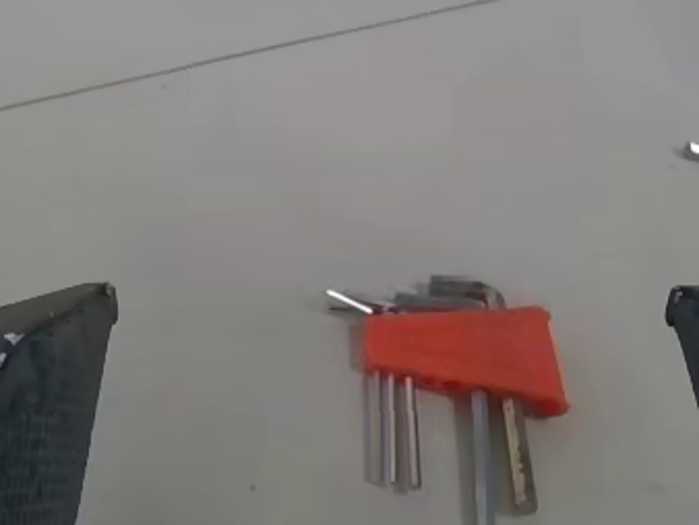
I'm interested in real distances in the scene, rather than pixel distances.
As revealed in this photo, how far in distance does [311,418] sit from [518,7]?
235 mm

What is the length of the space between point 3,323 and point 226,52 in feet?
0.702

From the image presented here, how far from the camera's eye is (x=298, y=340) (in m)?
0.200

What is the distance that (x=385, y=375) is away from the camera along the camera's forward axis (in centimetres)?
19.8

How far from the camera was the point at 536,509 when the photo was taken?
0.183m

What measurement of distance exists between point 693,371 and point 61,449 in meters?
0.072

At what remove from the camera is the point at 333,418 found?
187 mm

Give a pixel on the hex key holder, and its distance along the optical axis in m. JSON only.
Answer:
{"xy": [464, 364], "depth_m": 0.199}

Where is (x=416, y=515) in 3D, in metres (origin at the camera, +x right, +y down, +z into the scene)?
(0.014, 0.054, 0.175)

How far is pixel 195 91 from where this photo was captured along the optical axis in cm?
25.6

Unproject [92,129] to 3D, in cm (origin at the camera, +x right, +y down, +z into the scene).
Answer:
(-7.4, -3.8, 23.2)

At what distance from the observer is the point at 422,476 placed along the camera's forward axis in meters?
0.182

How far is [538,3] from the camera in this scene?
358 mm

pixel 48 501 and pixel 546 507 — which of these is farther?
pixel 546 507

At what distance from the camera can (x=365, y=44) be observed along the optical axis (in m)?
0.301
